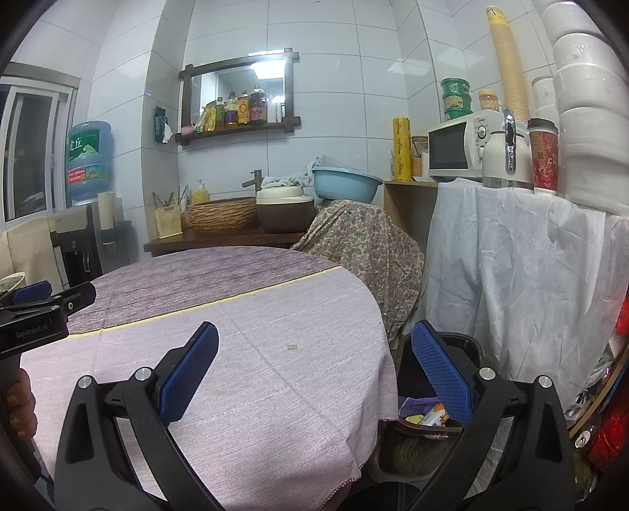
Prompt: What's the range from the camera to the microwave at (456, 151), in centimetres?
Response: 75.9 centimetres

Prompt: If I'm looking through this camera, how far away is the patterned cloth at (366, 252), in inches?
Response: 39.0 inches

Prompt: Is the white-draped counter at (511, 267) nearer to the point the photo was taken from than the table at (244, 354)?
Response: No

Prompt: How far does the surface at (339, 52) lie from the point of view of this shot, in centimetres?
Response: 112.4 centimetres

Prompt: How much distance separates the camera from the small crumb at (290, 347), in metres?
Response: 0.302 metres

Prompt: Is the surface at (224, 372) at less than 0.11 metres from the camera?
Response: No

